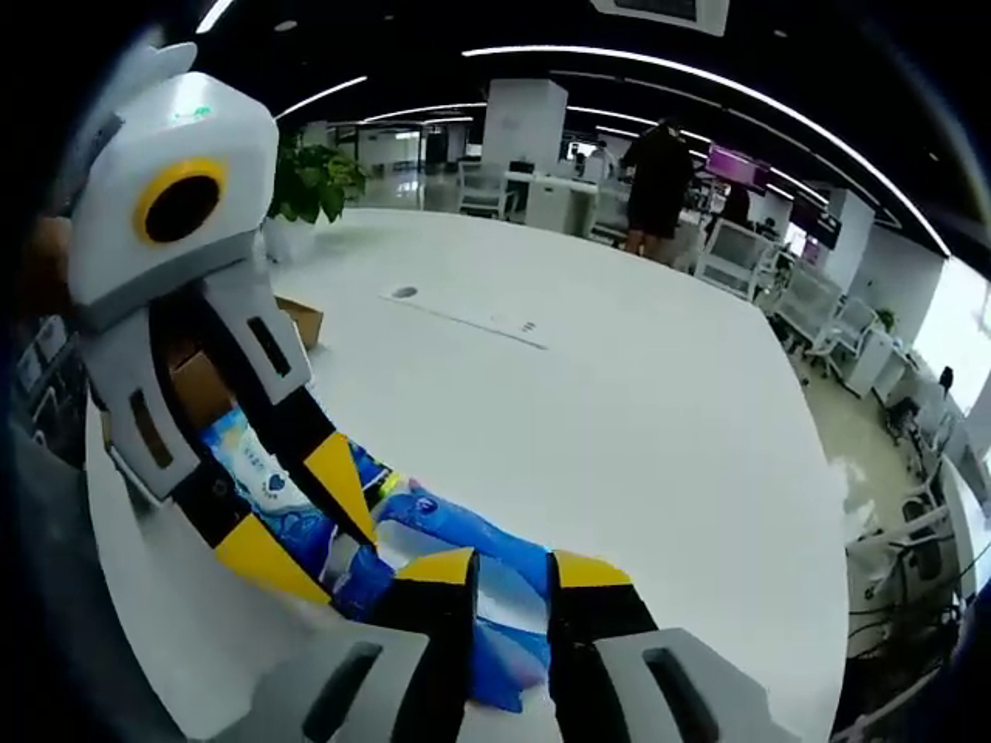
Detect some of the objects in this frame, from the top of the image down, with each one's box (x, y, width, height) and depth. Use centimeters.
- green potted plant: [263, 133, 102, 129], 48.7 cm
- purple display screen: [706, 146, 62, 46], 185.8 cm
- white office chair: [457, 161, 59, 59], 274.3 cm
- white office chair: [588, 180, 42, 66], 256.0 cm
- white desk: [107, 209, 740, 532], 33.1 cm
- white office chair: [694, 220, 79, 82], 180.6 cm
- cardboard box: [276, 297, 48, 53], 32.7 cm

